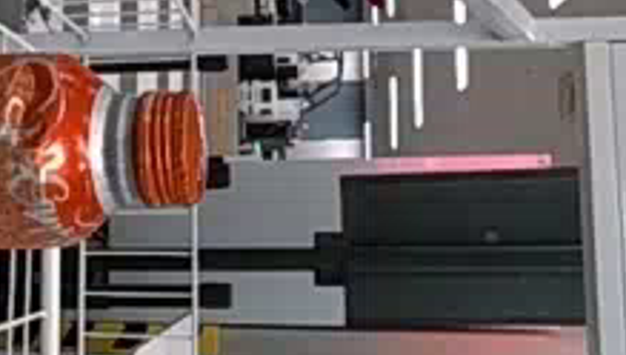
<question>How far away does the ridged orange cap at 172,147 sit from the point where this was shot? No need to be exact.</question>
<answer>0.2 metres or so.</answer>
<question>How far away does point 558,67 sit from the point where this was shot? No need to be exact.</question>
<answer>4.2 metres or so.</answer>
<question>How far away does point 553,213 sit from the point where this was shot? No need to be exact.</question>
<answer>1.4 metres or so.</answer>
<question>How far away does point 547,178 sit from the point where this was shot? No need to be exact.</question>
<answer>1.4 metres or so.</answer>
